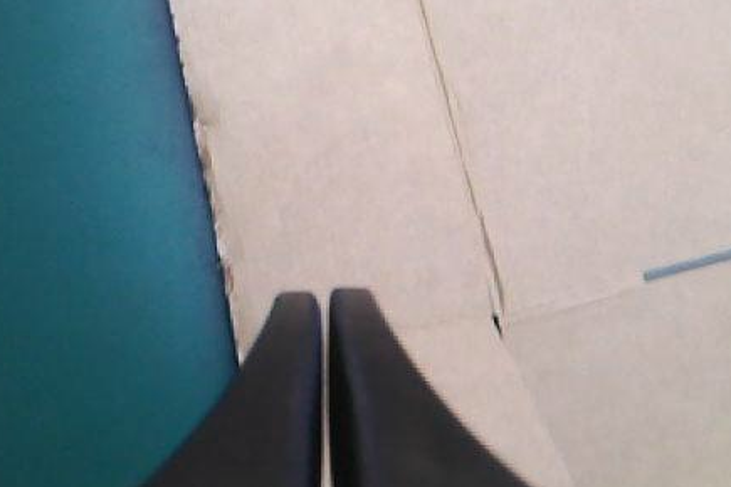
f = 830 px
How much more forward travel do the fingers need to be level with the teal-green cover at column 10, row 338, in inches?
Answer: 6.0 in.
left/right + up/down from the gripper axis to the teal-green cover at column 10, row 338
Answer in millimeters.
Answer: Left by 110 mm and down by 102 mm.
